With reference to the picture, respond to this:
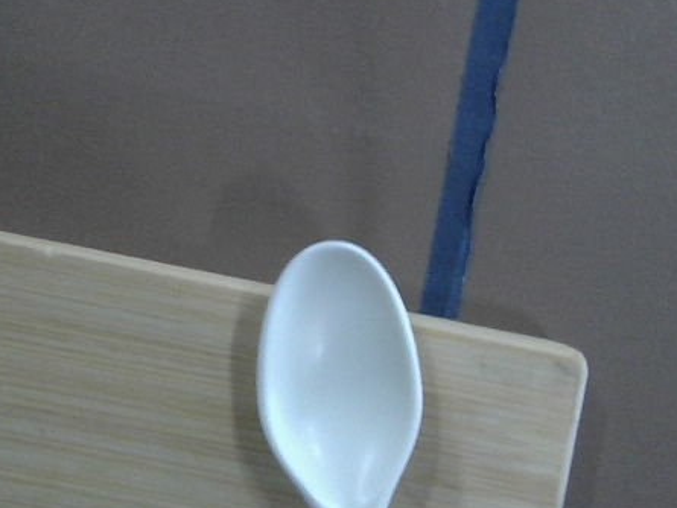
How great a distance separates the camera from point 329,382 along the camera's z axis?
14.3cm

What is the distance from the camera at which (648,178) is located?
0.577 ft

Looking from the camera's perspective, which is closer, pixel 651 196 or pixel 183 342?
pixel 183 342

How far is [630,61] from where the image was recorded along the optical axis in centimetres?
17.7

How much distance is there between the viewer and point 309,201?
16.9 centimetres

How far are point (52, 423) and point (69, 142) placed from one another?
2.57 inches

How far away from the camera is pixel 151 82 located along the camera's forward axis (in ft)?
0.549

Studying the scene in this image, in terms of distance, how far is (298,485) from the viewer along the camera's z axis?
0.139 metres

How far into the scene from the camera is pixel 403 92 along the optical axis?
172 millimetres

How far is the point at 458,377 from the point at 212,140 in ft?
0.259

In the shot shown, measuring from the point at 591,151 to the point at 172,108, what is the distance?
10.1 centimetres

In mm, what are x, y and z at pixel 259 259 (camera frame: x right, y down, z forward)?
(-19, 1, 167)

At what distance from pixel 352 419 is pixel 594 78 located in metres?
0.102

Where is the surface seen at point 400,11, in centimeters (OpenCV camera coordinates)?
(1.5, -5.9, 17.3)

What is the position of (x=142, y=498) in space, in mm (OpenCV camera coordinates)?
(-41, 51, 146)

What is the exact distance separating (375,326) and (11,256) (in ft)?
0.255

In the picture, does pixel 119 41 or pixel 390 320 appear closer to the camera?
pixel 390 320

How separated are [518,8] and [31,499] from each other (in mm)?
158

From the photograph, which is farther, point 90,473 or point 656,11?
point 656,11

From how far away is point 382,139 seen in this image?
0.561 feet

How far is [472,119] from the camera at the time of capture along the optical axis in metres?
0.173
